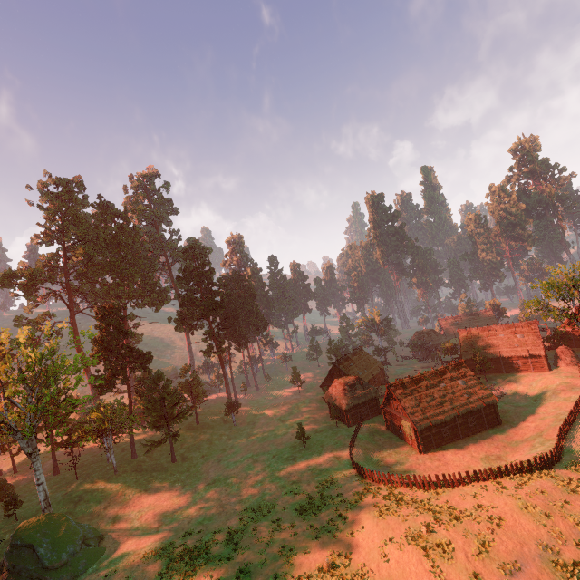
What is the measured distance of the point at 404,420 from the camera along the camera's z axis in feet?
125

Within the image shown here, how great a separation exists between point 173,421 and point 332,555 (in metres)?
29.6

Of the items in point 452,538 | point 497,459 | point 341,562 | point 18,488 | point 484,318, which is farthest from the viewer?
point 484,318

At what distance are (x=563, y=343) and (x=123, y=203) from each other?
3937 inches

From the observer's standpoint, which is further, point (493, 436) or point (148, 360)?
point (148, 360)

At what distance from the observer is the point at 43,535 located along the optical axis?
28469 millimetres

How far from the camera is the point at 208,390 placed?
7319cm

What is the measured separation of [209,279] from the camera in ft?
204

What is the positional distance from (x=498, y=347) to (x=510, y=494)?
36580 mm

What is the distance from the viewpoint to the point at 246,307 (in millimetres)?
71875

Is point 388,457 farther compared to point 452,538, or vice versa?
point 388,457

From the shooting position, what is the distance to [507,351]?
51.3 metres

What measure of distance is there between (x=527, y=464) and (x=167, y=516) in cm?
3710

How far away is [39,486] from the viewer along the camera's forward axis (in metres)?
31.9

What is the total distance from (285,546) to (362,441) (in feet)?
60.3

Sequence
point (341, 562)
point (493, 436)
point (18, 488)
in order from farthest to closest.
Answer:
point (18, 488), point (493, 436), point (341, 562)

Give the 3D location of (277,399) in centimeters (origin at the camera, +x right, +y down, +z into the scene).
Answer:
(-277, 2471, 6562)

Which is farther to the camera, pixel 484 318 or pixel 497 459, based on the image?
pixel 484 318

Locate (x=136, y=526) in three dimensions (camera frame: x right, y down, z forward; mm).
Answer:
(-17049, 26303, 32188)

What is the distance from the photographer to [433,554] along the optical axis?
19.8 m

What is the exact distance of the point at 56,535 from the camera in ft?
94.2

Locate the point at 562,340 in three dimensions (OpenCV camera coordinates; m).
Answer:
(49.62, 9.17, 52.84)

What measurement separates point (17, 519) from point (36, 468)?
26.8 ft
